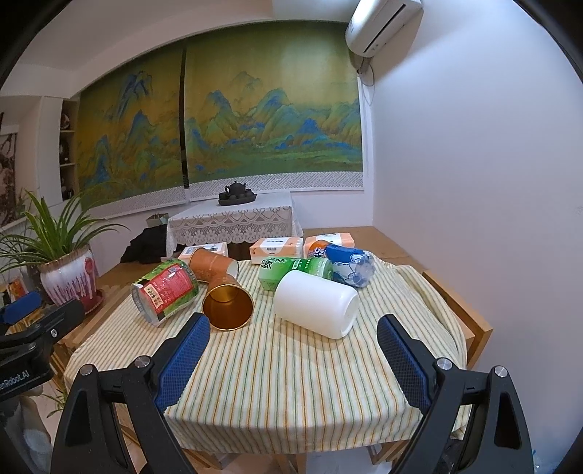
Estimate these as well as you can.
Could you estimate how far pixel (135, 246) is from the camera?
Roughly 1394 mm
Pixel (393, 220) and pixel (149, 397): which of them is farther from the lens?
Pixel (393, 220)
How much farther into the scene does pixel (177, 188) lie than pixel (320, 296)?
Roughly 1424 mm
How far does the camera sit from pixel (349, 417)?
Roughly 170 mm
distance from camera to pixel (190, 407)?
Roughly 180 mm
